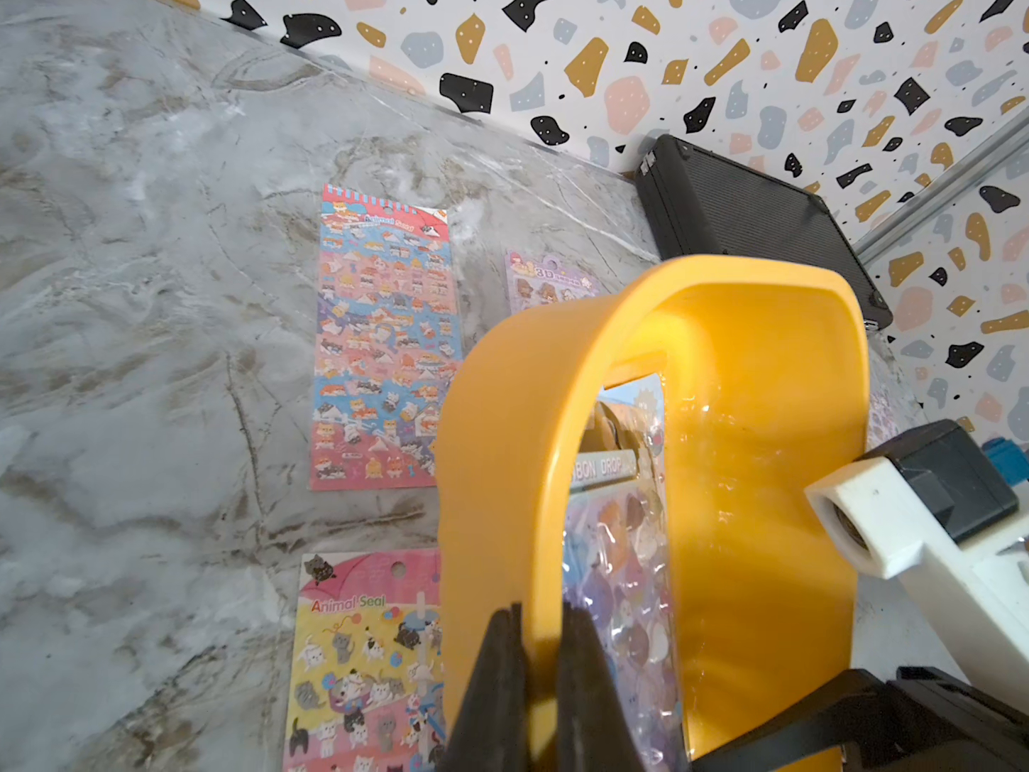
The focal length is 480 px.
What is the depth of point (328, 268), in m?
0.32
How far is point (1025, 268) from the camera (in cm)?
61.1
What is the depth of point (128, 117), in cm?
30.6
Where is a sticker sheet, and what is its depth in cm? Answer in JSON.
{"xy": [387, 350], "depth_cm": 31.0}
